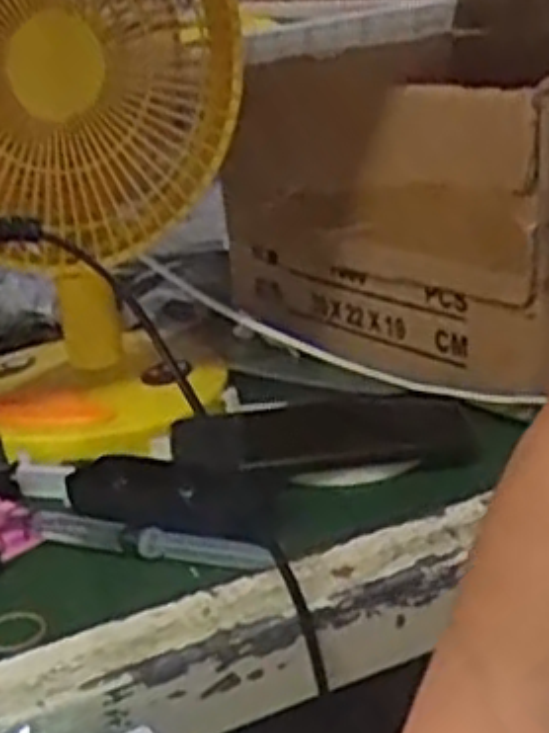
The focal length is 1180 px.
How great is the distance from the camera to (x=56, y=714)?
451mm

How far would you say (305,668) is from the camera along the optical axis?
1.666 feet

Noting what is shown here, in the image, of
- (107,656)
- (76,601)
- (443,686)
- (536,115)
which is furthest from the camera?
(536,115)

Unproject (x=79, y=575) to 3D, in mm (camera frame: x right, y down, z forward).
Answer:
(-96, 103, 573)

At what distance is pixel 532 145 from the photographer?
0.637 meters

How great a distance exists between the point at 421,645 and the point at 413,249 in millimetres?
271

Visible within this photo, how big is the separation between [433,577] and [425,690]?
0.206 meters

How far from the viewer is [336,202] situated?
0.813 m

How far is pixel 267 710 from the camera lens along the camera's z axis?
19.88 inches

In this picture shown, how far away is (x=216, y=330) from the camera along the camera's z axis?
0.869 meters

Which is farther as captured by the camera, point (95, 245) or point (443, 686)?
point (95, 245)

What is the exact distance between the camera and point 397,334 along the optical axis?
0.762m

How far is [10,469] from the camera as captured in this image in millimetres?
658

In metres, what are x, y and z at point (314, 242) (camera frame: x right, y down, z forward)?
(0.026, -0.081, 0.802)

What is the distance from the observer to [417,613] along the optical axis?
531 mm

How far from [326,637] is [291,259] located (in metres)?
0.367

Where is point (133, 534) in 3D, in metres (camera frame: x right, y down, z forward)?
(-0.071, 0.084, 0.583)

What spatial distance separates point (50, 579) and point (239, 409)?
205 millimetres

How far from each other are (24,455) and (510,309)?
0.286 metres

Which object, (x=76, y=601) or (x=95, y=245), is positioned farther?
(x=95, y=245)

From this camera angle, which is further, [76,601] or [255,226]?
[255,226]

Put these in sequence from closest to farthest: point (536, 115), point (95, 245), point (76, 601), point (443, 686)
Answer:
point (443, 686) < point (76, 601) < point (536, 115) < point (95, 245)

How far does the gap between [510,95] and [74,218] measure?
243mm
